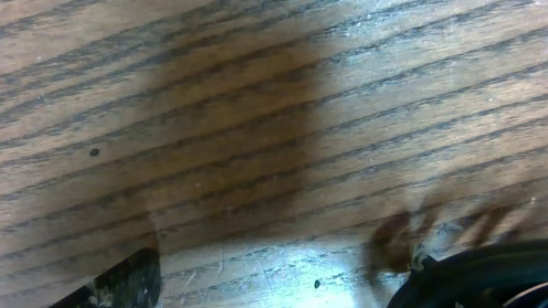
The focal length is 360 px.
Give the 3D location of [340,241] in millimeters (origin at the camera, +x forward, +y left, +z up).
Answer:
(98, -18, -24)

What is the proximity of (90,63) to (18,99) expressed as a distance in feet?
0.064

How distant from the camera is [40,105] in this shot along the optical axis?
86mm

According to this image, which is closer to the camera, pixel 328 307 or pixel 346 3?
pixel 346 3

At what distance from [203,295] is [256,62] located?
6.5 centimetres

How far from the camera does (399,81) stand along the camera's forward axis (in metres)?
0.086

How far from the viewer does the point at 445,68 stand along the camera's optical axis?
85mm

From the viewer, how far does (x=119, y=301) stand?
78mm

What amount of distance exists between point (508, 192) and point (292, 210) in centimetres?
5.9

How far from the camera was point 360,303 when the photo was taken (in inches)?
4.07

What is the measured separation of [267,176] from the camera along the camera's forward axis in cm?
9.2

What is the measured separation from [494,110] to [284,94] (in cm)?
5.3

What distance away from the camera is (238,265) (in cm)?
9.9

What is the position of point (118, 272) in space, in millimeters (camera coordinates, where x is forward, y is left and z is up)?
(80, 34, -26)

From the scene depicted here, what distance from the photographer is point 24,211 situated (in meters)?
0.094

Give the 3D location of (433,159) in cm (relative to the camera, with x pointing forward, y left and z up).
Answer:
(9.1, -4.1, -0.1)

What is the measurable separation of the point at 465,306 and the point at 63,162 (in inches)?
3.76

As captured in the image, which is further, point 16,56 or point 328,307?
point 328,307

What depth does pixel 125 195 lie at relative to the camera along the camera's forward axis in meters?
0.093

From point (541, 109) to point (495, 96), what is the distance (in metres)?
0.013

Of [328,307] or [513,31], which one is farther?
[328,307]
